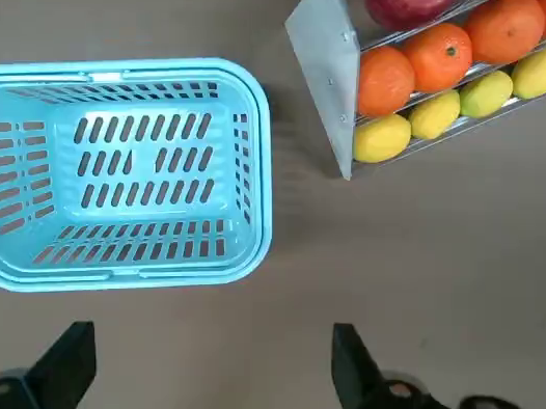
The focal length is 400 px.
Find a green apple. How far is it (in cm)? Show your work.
Pixel: (485, 92)
Edges: (461, 108), (512, 82)
Span in the image = √((512 - 461)² + (108 - 82)²) = 57 px
True span ≈ 7.4 cm
Distance from the camera = focal length · true span / span in the image = 400 · 7.4 / 57 = 51.9 cm
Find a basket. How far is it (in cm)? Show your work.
Pixel: (262, 167)
Edges: (104, 61), (112, 289)
Span in the image = √((112 - 104)² + (289 - 61)²) = 228 px
True span ≈ 23.4 cm
Distance from the camera = focal length · true span / span in the image = 400 · 23.4 / 228 = 41.1 cm
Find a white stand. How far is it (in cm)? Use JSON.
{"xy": [323, 79], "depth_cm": 49.3}
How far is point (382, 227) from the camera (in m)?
0.620
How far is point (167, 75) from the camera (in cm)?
39.5
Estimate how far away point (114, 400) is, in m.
0.657
